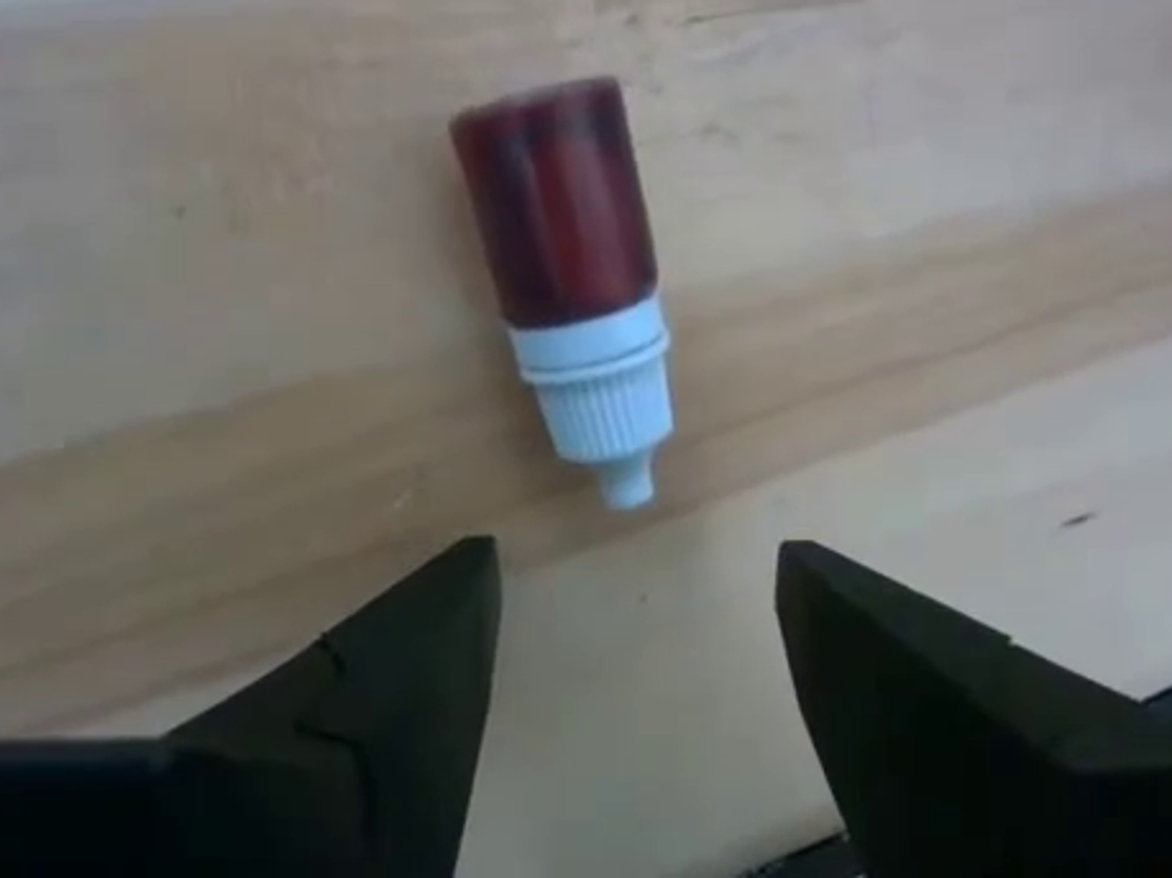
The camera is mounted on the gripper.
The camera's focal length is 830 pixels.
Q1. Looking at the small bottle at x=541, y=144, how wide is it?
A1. about 0.7 inches

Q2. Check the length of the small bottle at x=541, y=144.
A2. about 1.8 inches

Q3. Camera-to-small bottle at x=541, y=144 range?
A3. about 3.2 inches

